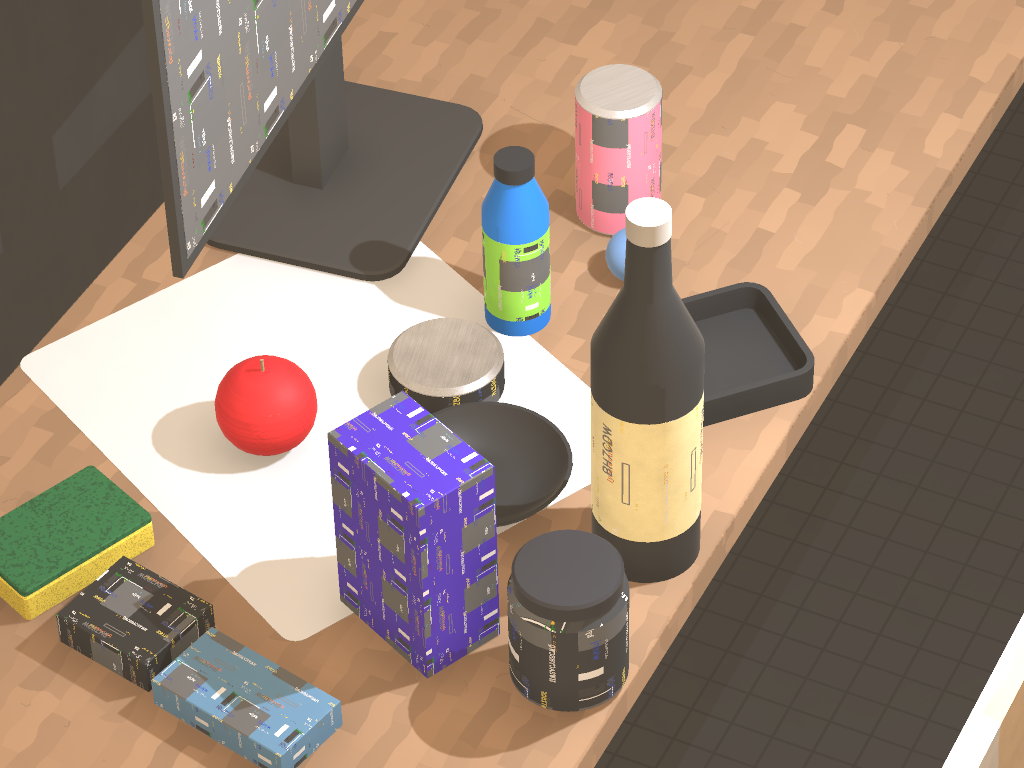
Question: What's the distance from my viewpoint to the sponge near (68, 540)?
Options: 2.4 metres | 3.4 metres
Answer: 2.4 metres

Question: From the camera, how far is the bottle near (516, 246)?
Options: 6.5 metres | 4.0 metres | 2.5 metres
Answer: 2.5 metres

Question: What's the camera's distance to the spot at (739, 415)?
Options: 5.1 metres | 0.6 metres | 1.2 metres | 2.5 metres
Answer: 2.5 metres

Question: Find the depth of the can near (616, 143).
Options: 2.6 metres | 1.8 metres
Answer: 2.6 metres

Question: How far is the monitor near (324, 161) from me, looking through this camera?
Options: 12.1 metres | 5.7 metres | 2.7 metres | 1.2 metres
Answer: 2.7 metres

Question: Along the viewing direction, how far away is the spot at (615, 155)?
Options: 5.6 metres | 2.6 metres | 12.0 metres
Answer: 2.6 metres

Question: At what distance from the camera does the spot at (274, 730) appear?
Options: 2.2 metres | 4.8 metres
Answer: 2.2 metres

